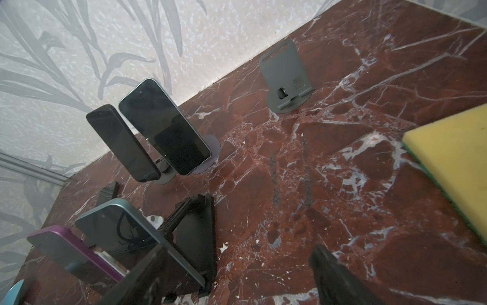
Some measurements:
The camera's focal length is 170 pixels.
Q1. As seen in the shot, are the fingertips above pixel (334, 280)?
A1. Yes.

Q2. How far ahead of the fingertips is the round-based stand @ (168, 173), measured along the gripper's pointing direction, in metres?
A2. Around 0.265 m forward.

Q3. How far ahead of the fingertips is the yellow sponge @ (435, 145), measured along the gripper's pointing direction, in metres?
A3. Around 0.089 m forward.

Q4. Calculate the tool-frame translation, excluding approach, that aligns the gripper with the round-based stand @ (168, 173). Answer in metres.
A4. Move 0.150 m left and 0.122 m down.

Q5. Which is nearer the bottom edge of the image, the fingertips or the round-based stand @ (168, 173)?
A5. The fingertips are closer to the bottom edge than the round-based stand @ (168, 173).

